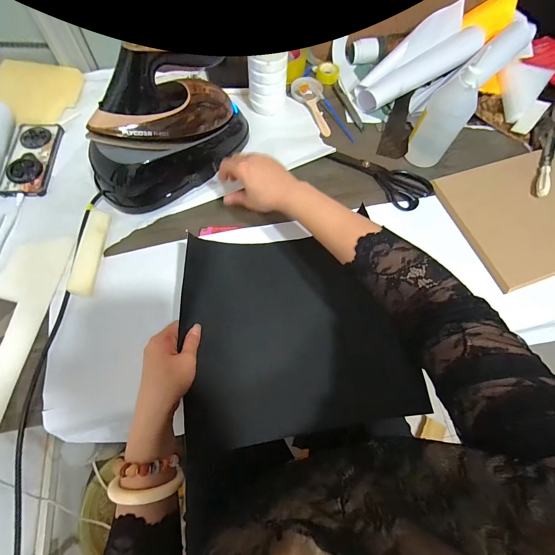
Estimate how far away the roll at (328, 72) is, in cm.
67.9
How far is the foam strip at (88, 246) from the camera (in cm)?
46.9
